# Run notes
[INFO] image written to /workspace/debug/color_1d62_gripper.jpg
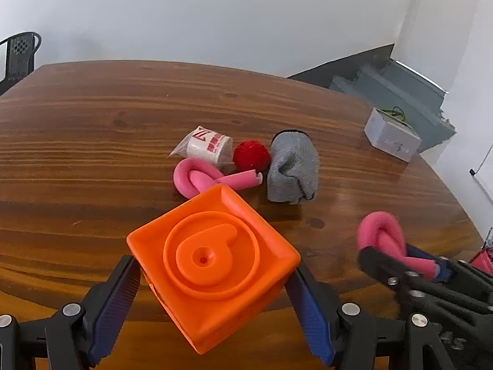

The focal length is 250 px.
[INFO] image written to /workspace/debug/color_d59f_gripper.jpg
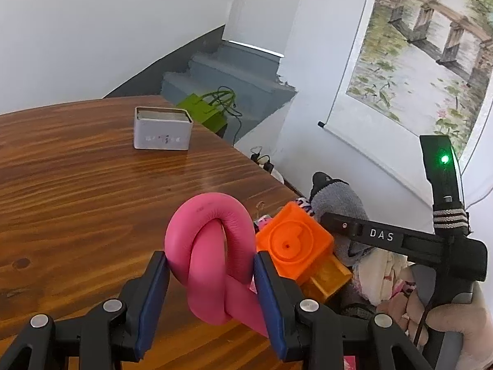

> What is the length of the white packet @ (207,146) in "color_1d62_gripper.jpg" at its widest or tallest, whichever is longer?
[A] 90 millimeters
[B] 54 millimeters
B
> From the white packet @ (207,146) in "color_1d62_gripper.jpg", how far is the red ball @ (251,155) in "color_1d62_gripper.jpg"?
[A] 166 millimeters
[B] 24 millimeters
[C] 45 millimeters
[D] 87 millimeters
C
